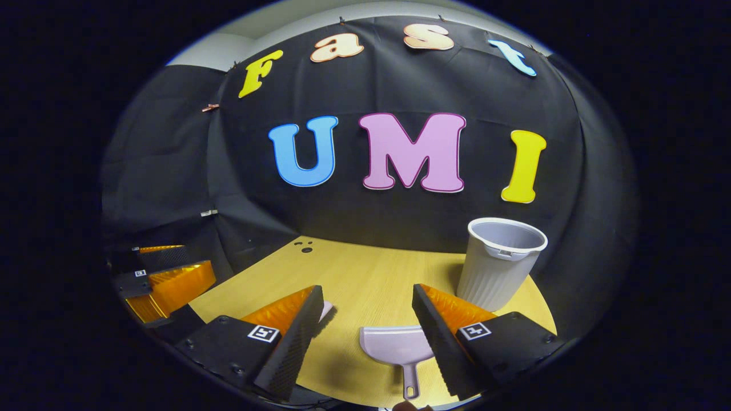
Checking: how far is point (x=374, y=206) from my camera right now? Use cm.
59.6
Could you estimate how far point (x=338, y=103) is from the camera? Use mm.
472
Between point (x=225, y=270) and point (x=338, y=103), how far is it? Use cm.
100.3
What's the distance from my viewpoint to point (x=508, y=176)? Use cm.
41.7
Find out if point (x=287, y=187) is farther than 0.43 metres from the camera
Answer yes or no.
Yes.
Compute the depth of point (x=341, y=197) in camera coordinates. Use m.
0.616
